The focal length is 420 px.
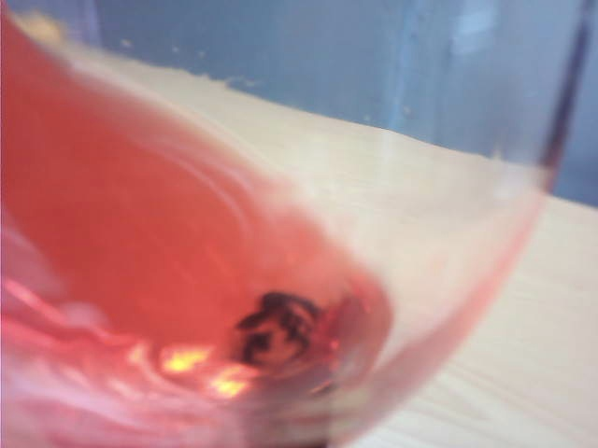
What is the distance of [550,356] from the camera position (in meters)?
0.316

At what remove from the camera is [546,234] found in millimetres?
461

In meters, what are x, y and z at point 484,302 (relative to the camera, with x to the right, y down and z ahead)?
(0.151, 0.067, 0.359)

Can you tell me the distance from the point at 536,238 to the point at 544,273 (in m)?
0.065

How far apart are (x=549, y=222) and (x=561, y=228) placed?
0.045 feet

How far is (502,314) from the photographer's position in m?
0.349

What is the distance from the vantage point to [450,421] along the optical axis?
26.4 cm

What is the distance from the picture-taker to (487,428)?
0.262 m

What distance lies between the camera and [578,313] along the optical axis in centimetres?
35.9

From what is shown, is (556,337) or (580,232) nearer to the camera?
(556,337)

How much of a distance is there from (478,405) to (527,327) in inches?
3.84

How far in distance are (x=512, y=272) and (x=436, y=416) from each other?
0.189 metres

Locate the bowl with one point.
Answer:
(234, 280)

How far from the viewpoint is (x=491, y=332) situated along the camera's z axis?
330mm

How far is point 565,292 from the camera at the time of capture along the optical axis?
14.99 inches

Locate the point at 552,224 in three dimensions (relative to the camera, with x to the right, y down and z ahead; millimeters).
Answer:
(281, 2, 483)

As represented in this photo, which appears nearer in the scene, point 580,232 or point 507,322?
point 507,322
